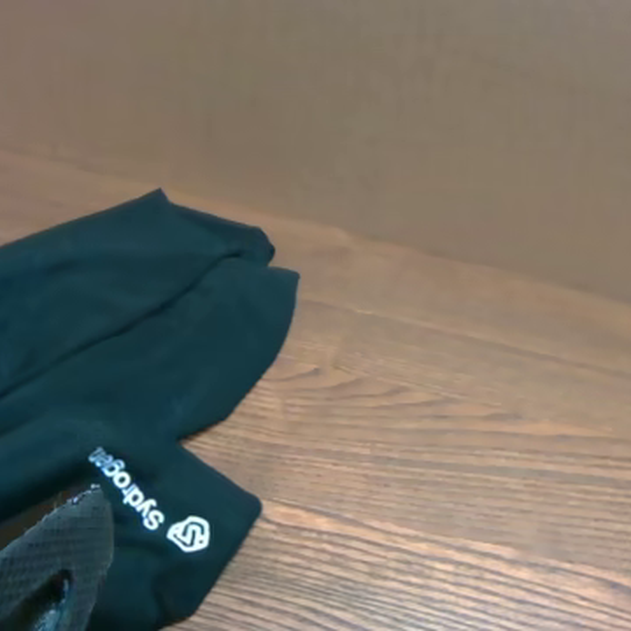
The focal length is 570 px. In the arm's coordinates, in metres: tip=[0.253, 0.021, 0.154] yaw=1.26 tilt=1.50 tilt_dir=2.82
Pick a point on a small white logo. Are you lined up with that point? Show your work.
Small white logo: pixel (188, 533)
Going straight down, the gripper lands: below the picture
Offset right in the picture ~ -0.056 m
Offset up in the picture ~ 0.105 m
Picture right, in the arm's axes = (cos(yaw), sin(yaw)) = (cos(1.26), sin(1.26)) = (0.306, 0.952)
Picture up, in the arm's axes = (-sin(yaw), cos(yaw)) = (-0.952, 0.306)
Move = offset right * picture right + offset up * picture up = -0.056 * (0.306, 0.952) + 0.105 * (-0.952, 0.306) = (-0.117, -0.021) m
Target = tip + move = (0.253, 0.021) + (-0.117, -0.021) = (0.136, 0.000) m
Distance to move = sqrt((-0.117)**2 + (-0.021)**2) = 0.119 m
Lined up (within 0.02 m)? 0.119 >= 0.02, so no
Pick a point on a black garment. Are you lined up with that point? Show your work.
Black garment: pixel (28, 367)
Going straight down, the gripper lands: below the picture
Offset right in the picture ~ -0.173 m
Offset up in the picture ~ 0.194 m
Picture right, in the arm's axes = (cos(yaw), sin(yaw)) = (cos(1.26), sin(1.26)) = (0.306, 0.952)
Picture up, in the arm's axes = (-sin(yaw), cos(yaw)) = (-0.952, 0.306)
Move = offset right * picture right + offset up * picture up = -0.173 * (0.306, 0.952) + 0.194 * (-0.952, 0.306) = (-0.238, -0.105) m
Target = tip + move = (0.253, 0.021) + (-0.238, -0.105) = (0.015, -0.084) m
Distance to move = sqrt((-0.238)**2 + (-0.105)**2) = 0.260 m
Lined up (within 0.02 m)? 0.260 >= 0.02, so no
